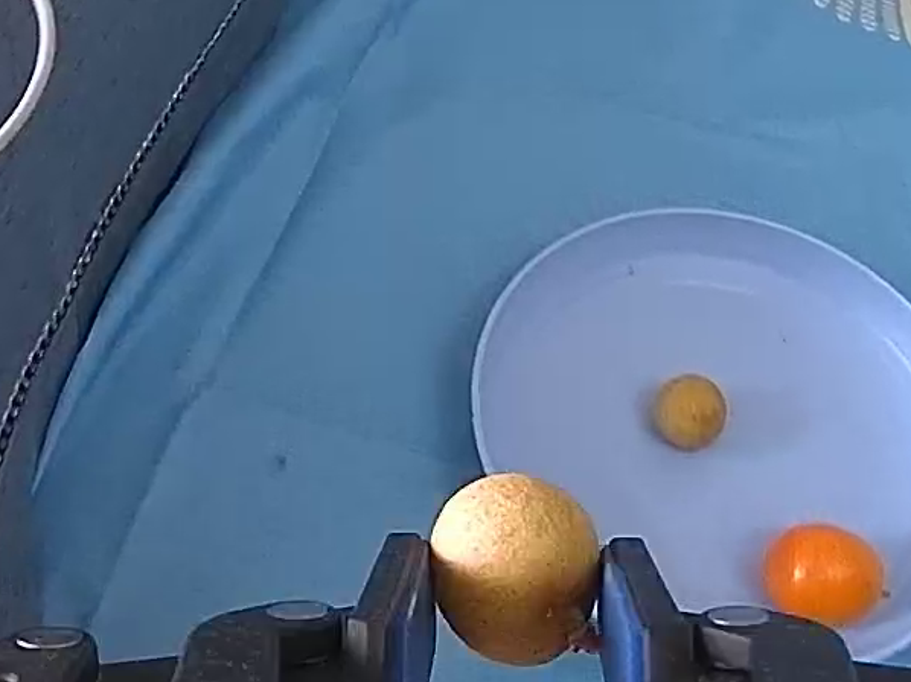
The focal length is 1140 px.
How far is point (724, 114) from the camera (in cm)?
53.0
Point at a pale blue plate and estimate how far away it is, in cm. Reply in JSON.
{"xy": [853, 410], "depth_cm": 42.6}
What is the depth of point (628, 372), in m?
0.42
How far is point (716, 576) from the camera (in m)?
0.38
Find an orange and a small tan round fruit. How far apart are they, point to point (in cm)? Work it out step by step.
Orange: pixel (820, 567), depth: about 35.6 cm
Small tan round fruit: pixel (515, 547), depth: about 13.2 cm
Gap in the image plane: about 11.5 cm
Depth gap = 35.6 - 13.2 = 22.4 cm
Distance = sqrt(gap in the image plane^2 + depth gap^2) = sqrt(11.5^2 + 22.4^2) = 25.2 cm
